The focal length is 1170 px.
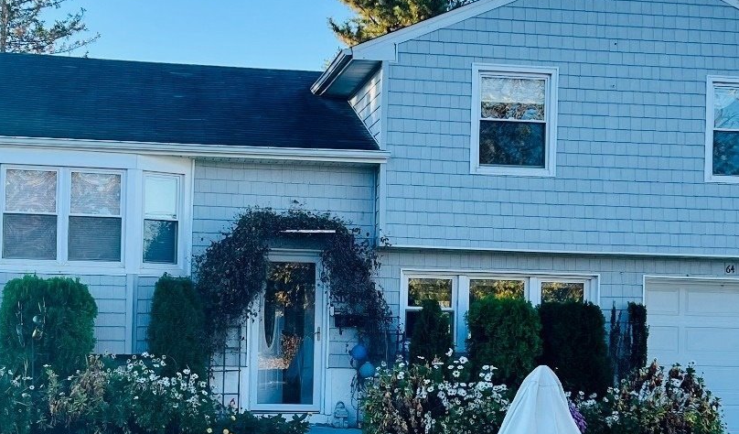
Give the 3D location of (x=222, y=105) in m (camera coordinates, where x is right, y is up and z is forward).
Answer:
(-2.03, 1.54, 16.31)

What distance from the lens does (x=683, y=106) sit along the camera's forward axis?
15259mm

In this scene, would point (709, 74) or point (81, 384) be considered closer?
point (81, 384)

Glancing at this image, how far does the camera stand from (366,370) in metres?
14.9

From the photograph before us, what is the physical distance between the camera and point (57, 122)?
14.8 metres

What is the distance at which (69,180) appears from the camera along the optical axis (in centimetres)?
1452

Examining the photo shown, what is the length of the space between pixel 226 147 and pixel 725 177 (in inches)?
256

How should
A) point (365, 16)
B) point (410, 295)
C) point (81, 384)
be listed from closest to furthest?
1. point (81, 384)
2. point (410, 295)
3. point (365, 16)

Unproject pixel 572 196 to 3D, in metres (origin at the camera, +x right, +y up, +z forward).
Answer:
(2.61, 0.26, 15.02)

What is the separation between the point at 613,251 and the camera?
592 inches

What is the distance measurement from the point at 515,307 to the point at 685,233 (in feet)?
8.67

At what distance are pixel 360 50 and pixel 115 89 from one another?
3.93 meters

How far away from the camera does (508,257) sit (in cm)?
1524

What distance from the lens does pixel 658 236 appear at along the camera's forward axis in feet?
49.6

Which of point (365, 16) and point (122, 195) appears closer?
point (122, 195)

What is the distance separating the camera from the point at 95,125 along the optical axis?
14.8m

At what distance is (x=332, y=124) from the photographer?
16.0 meters

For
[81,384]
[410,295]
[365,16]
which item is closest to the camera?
[81,384]

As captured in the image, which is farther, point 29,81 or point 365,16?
point 365,16

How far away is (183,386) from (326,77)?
5016 millimetres

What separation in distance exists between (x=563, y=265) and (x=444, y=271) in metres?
1.56

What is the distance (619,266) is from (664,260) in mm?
617

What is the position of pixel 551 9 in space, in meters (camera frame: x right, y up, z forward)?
(2.34, 2.66, 15.08)
